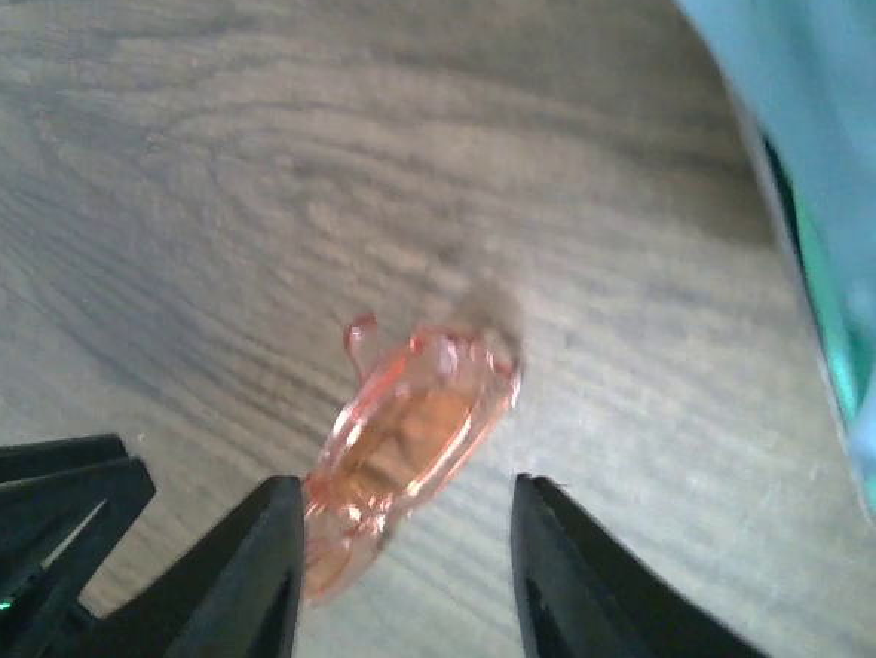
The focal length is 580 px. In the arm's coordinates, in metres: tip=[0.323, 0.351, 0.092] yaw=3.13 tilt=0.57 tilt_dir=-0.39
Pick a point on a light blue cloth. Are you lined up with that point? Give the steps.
Light blue cloth: at (781, 12)
Spot straight below the gripper: (549, 371)
Error right in the picture ≈ 0.043 m
Error up in the picture ≈ 0.082 m
Picture right, in the arm's axes = (cos(yaw), sin(yaw)) = (cos(3.13), sin(3.13)) = (-1.000, 0.012)
Picture up, in the arm's axes = (-sin(yaw), cos(yaw)) = (-0.012, -1.000)
Move = error right × picture right + error up × picture up = 0.043 × (-1.000, 0.012) + 0.082 × (-0.012, -1.000) = (-0.044, -0.081) m
Goal = tip + move = (0.323, 0.351) + (-0.044, -0.081) = (0.279, 0.270) m
Distance to move = √((-0.044)² + (-0.081)²) = 0.092 m
Lined up (within 0.02 m)? 0.092 ≥ 0.02, so no
